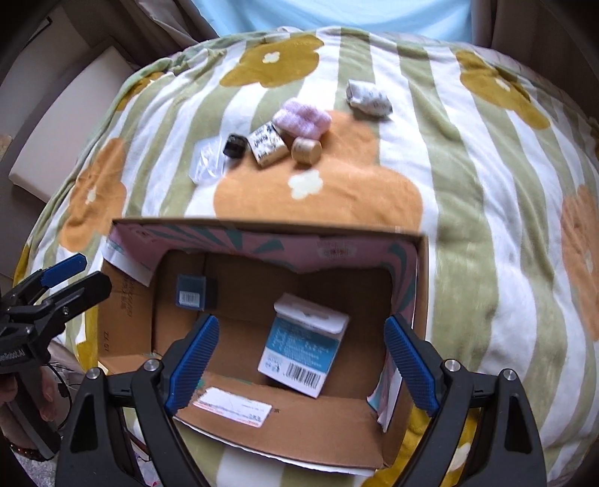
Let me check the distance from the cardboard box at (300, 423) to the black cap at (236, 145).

Best guess: 35.4 centimetres.

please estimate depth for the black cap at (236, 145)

The depth is 31.0 centimetres.

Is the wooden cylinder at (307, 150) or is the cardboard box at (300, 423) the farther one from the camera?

The wooden cylinder is the more distant one.

